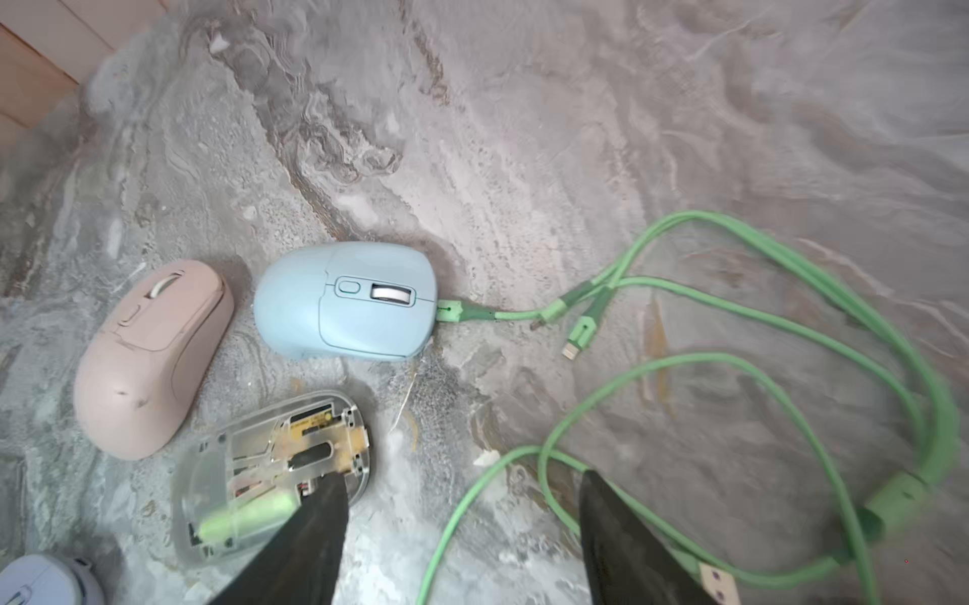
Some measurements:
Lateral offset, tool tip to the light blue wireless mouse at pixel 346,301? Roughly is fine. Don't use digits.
Left by six centimetres.
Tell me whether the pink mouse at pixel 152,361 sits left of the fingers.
Yes.
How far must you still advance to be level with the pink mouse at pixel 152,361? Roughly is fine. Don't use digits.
Eight centimetres.
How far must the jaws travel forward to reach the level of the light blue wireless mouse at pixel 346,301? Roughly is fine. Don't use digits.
Nine centimetres.
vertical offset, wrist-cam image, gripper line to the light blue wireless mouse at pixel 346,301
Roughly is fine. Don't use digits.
Up by one centimetre.
